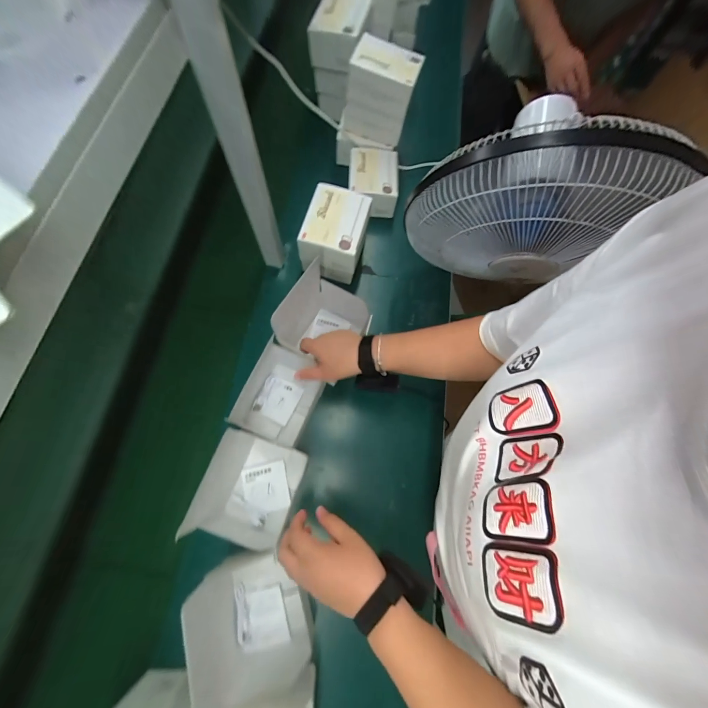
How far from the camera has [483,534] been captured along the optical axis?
0.23 m

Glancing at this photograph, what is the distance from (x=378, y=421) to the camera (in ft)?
2.43

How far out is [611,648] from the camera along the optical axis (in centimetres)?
14.2

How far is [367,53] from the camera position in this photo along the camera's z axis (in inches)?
25.66

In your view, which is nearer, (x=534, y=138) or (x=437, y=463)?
(x=534, y=138)

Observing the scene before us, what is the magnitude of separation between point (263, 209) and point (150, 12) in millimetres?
303

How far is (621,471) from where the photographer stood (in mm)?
169

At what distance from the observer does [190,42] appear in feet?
1.15

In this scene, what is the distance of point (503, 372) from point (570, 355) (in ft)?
0.22

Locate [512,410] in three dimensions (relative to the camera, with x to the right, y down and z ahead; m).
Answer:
(0.130, 0.046, 0.255)

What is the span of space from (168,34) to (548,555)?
0.59 meters

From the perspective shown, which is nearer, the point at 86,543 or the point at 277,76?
the point at 86,543

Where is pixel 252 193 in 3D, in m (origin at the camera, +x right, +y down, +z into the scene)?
(-0.188, -0.297, 0.573)

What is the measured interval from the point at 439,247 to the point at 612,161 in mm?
254

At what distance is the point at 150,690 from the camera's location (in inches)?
17.33

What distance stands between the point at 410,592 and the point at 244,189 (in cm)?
66.3

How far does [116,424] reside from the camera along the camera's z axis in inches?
25.09

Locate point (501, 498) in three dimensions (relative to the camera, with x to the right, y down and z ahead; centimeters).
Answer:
(10.8, 10.6, 22.7)

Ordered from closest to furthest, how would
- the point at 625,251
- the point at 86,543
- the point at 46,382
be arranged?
the point at 625,251
the point at 86,543
the point at 46,382

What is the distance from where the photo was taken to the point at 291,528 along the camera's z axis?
39.2cm

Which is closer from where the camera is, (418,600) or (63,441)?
(418,600)

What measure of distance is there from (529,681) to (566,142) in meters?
0.47

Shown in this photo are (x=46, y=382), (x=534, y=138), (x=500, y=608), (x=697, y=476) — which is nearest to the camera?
(x=697, y=476)
